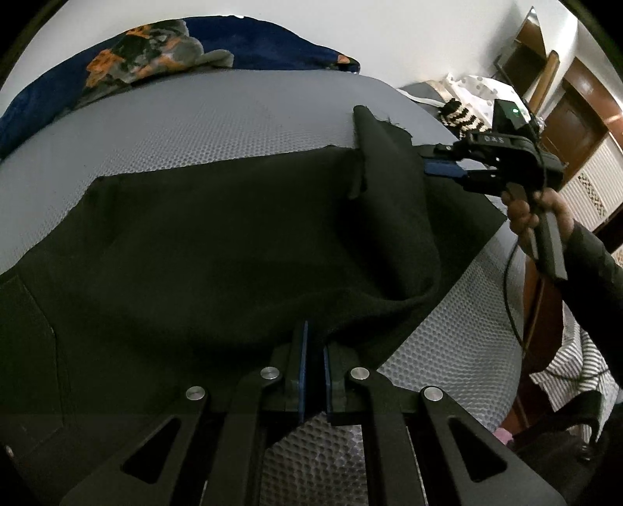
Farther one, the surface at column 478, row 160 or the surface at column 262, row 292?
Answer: The surface at column 478, row 160
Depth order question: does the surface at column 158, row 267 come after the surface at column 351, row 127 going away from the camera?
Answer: Nope
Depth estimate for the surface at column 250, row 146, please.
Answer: Approx. 22.6 centimeters
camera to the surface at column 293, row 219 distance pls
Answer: Approx. 18.1 centimeters
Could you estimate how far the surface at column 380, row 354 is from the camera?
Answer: Approx. 14.6 centimeters
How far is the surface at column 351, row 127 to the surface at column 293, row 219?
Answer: Approx. 21.8 centimeters
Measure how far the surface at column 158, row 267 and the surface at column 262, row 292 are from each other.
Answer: Approx. 7.1 centimeters
